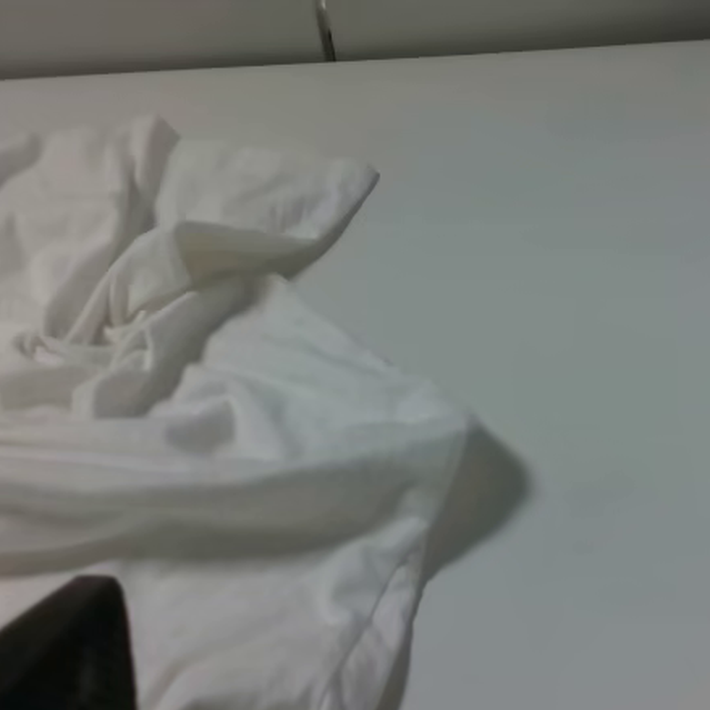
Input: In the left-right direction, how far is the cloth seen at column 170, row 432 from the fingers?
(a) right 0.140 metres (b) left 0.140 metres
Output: (b) left 0.140 metres
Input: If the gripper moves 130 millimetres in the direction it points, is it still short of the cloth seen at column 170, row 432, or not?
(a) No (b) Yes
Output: (b) Yes
